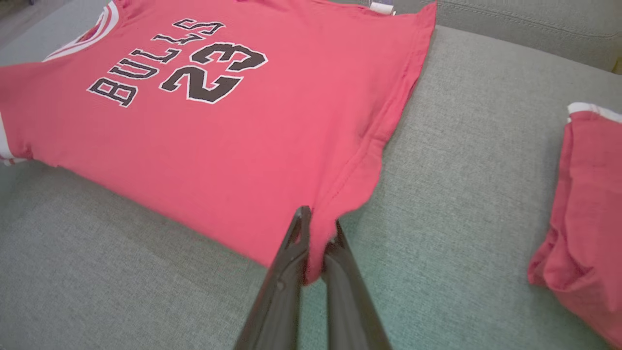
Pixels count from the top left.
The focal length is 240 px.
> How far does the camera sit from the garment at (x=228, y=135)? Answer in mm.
186 mm
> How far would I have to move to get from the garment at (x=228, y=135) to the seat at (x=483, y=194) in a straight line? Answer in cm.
18.9 cm
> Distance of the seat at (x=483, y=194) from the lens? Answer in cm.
16.1 cm
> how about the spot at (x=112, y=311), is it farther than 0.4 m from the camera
no
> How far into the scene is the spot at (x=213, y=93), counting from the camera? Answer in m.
0.209 m
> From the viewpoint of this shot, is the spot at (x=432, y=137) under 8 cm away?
no
